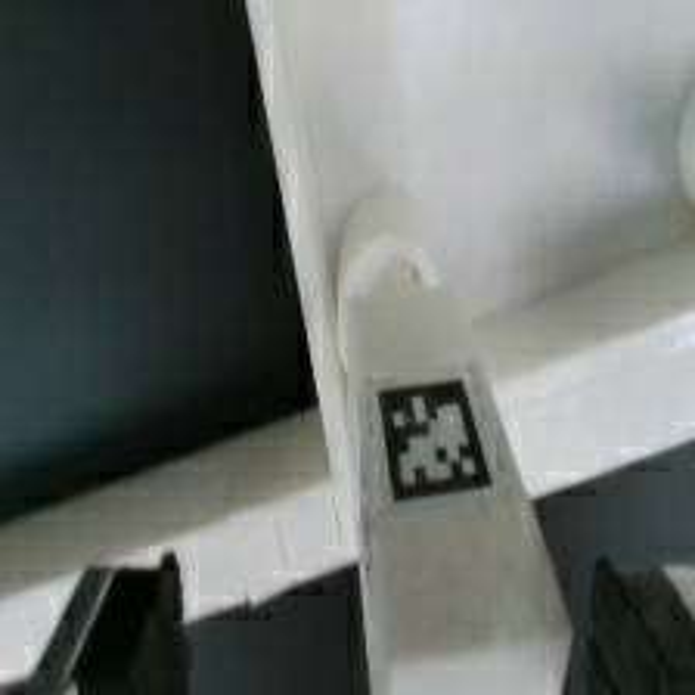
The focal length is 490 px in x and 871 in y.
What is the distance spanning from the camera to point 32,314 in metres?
0.180

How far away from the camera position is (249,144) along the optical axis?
0.165 metres

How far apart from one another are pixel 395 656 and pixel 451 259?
0.346 feet

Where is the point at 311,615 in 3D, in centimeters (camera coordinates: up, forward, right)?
(-6.8, 21.5, -1.8)

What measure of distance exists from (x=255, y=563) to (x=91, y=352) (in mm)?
77

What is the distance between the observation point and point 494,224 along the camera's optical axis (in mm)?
168

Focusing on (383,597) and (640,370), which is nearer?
(383,597)

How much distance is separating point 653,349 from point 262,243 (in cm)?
12.8

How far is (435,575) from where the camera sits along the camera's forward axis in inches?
3.43

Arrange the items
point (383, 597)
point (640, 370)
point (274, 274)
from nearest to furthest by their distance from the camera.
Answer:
point (383, 597)
point (640, 370)
point (274, 274)

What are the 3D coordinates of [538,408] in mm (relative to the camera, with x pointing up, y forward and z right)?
(-12, 157, 59)

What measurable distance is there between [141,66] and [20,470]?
0.361 feet

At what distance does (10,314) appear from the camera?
0.180 meters

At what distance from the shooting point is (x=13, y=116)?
16.2cm

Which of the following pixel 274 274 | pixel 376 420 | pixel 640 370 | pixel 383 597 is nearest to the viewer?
pixel 383 597

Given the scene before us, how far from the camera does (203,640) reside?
8.65 inches

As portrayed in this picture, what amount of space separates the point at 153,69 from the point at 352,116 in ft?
0.211

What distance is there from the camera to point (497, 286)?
0.173 meters

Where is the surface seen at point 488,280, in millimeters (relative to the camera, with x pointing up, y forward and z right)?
(12, 173, 48)

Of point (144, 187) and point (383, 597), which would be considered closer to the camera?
point (383, 597)

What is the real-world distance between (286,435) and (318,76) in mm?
75

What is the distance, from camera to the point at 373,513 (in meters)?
0.094
